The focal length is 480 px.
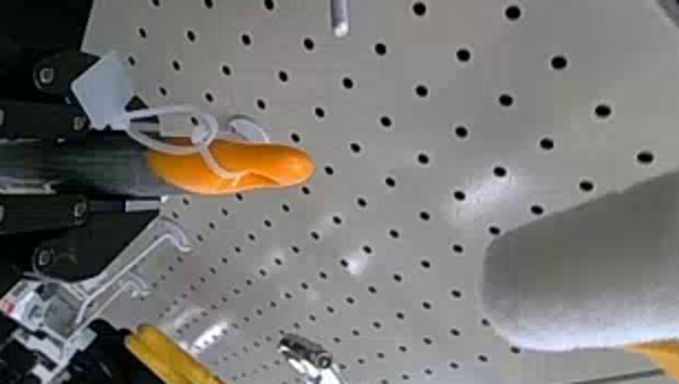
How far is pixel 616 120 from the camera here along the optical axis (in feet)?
0.660

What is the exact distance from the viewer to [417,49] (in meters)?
0.224

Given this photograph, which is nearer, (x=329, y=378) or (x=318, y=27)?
(x=318, y=27)

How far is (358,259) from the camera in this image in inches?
13.37

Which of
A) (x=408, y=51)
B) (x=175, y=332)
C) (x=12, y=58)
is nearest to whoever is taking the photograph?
(x=12, y=58)

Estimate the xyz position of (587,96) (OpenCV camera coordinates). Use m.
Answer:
(0.107, -0.042, 0.201)

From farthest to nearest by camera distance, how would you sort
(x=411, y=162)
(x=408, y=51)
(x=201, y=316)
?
1. (x=201, y=316)
2. (x=411, y=162)
3. (x=408, y=51)

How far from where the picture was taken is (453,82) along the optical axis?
0.740 feet

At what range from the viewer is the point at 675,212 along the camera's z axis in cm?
11.0

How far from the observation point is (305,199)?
12.91 inches

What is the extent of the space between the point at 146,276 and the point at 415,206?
1.171 feet

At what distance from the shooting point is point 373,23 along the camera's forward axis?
8.88 inches

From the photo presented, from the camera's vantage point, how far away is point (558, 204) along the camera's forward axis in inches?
9.42

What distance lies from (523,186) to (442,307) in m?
0.122

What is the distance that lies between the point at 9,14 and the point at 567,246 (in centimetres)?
44.4

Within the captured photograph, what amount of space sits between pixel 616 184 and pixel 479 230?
0.255 ft

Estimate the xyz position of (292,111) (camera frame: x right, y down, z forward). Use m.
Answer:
(-0.028, -0.048, 0.284)

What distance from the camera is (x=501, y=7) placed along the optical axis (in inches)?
7.67

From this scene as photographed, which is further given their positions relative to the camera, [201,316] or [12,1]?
[201,316]

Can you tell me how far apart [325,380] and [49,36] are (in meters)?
0.336

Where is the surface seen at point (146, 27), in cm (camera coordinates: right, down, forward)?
(-12.2, -10.4, 29.8)

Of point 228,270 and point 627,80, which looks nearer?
point 627,80

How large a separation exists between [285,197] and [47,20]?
0.236m
